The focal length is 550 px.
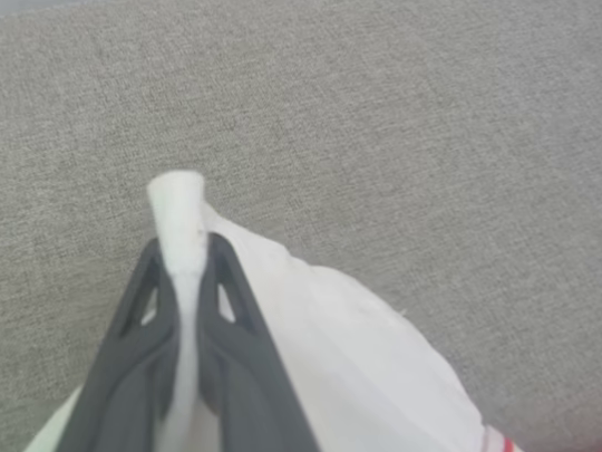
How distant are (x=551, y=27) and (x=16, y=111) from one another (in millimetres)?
254

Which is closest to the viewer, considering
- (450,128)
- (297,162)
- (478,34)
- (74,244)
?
(74,244)

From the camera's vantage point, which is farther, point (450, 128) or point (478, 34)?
point (478, 34)

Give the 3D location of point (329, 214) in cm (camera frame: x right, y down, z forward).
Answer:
(0.9, -0.4, 20.0)

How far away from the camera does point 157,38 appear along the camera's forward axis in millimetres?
217

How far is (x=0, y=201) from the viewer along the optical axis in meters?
0.167

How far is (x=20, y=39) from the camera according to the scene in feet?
0.655

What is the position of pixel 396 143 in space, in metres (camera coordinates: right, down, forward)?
(0.036, -0.033, 0.223)

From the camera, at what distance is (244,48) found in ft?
0.742

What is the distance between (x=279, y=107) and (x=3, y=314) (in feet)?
0.411

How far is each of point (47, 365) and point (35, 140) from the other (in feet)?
0.261

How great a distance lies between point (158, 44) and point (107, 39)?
2.1 cm

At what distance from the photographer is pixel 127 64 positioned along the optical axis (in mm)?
207

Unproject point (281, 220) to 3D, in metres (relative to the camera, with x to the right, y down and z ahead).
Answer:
(-0.007, -0.002, 0.193)

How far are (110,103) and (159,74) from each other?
0.080 ft

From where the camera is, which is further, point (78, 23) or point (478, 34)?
point (478, 34)

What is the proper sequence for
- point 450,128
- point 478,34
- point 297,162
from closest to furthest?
point 297,162 → point 450,128 → point 478,34

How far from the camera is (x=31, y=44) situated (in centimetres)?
20.0

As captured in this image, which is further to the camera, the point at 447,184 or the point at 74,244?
the point at 447,184

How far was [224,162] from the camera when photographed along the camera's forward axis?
0.197 m

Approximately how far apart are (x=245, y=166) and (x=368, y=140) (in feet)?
0.171

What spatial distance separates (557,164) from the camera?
243mm

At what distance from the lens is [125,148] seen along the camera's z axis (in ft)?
0.616
